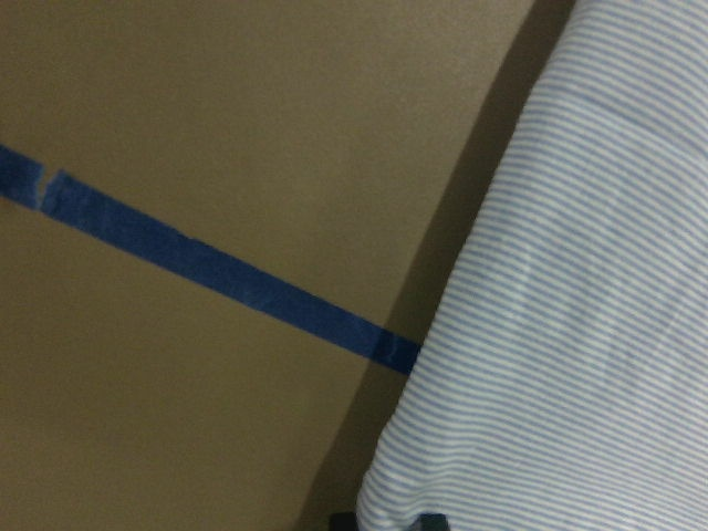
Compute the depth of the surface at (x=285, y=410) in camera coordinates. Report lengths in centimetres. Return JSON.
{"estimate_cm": 14.6}
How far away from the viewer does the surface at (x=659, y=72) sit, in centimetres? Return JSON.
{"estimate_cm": 14.5}
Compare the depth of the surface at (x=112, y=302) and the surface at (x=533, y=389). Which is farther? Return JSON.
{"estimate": "surface at (x=533, y=389)"}
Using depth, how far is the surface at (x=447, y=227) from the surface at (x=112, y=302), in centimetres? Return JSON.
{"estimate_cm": 9.4}
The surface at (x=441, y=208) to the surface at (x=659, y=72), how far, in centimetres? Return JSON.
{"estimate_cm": 7.2}
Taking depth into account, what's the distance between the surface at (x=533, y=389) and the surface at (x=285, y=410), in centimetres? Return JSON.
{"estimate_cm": 7.4}
